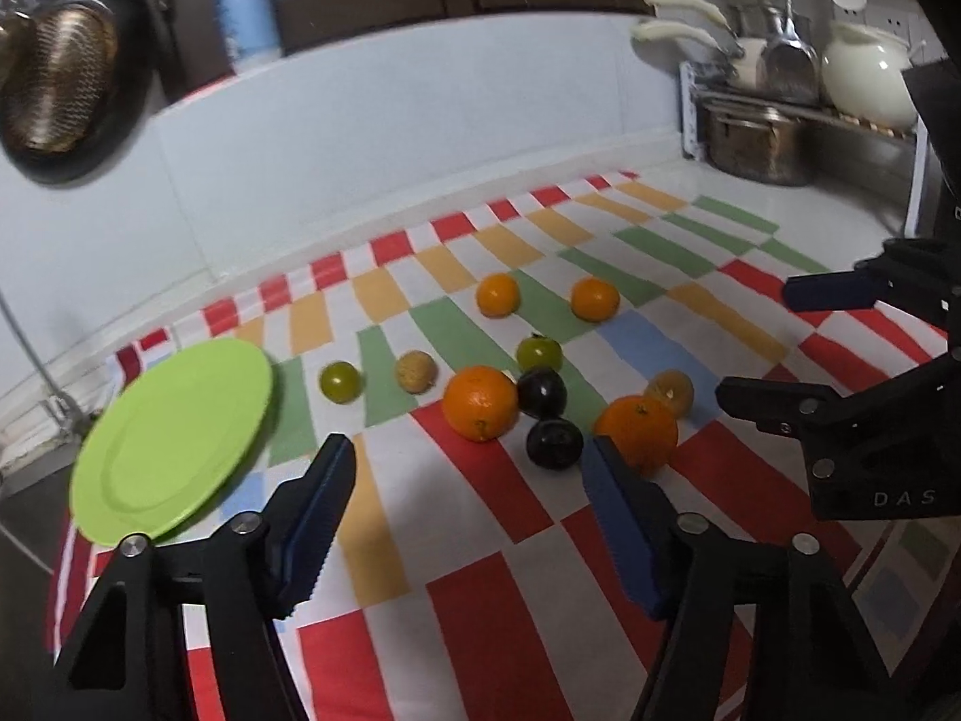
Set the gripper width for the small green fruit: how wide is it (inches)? 1.2 in
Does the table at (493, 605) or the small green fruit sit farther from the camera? The small green fruit
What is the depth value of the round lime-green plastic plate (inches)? 9.9 in
